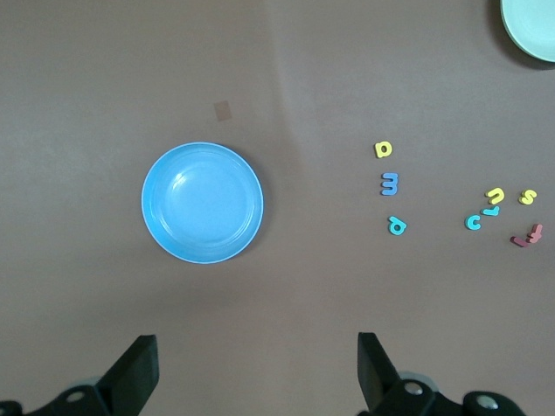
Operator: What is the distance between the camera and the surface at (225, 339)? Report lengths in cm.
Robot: About 60.4 centimeters from the camera.
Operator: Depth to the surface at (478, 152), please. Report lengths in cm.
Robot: Close to 55.6 centimeters.
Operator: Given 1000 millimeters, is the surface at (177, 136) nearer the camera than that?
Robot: Yep
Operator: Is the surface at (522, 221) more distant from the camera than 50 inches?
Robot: Nope
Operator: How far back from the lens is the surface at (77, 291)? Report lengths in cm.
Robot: About 59.8 centimeters.
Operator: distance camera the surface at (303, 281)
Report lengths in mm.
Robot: Roughly 588 millimeters from the viewpoint.
